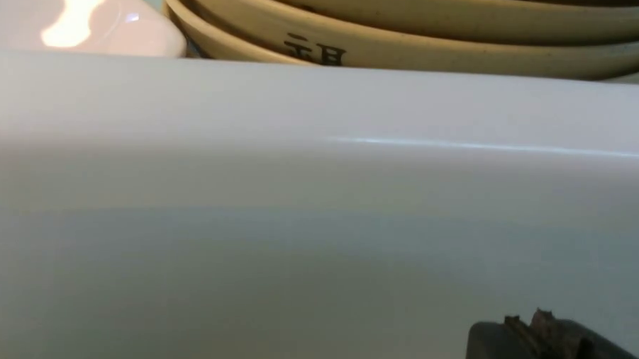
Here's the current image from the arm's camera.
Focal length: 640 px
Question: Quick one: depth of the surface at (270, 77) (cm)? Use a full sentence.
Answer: Judging by eye, the surface at (270, 77) is 14.1 centimeters from the camera.

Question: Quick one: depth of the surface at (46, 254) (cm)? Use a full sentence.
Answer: Judging by eye, the surface at (46, 254) is 15.1 centimeters from the camera.

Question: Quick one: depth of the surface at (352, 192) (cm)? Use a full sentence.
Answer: Judging by eye, the surface at (352, 192) is 14.1 centimeters from the camera.

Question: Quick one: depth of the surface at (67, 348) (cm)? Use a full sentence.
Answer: Judging by eye, the surface at (67, 348) is 18.8 centimeters from the camera.

